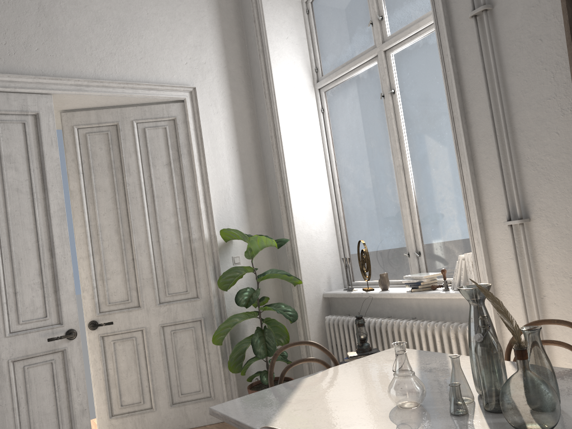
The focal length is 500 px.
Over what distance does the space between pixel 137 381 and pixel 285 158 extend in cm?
230

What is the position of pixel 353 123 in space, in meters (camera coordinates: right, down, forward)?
(0.60, -0.84, 4.40)

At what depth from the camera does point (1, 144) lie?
3589mm

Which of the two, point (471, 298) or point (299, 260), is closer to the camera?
point (471, 298)

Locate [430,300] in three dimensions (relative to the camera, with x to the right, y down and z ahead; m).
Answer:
(1.04, 0.58, 3.54)

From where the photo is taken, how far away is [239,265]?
4.47 metres

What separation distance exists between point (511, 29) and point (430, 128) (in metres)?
1.16

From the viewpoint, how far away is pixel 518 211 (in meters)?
2.59

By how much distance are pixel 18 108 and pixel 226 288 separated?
2.12 metres

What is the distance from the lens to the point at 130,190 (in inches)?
167

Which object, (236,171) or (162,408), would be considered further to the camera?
(236,171)

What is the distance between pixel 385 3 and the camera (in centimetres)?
397

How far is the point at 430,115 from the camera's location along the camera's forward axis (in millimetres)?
3687

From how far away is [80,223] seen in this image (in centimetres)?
416

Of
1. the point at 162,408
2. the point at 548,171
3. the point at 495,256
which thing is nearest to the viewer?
the point at 548,171

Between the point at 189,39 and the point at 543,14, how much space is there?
3.03 m

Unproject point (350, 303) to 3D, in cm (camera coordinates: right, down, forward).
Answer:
(56, 73, 428)

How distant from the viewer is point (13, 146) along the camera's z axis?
3638 millimetres

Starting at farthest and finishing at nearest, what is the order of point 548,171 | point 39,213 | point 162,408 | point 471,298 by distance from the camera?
point 162,408
point 39,213
point 548,171
point 471,298

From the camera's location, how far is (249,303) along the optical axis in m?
3.84

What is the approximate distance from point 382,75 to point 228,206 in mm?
1738

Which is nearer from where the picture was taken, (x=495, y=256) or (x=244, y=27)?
(x=495, y=256)

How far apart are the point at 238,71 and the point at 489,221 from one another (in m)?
2.88
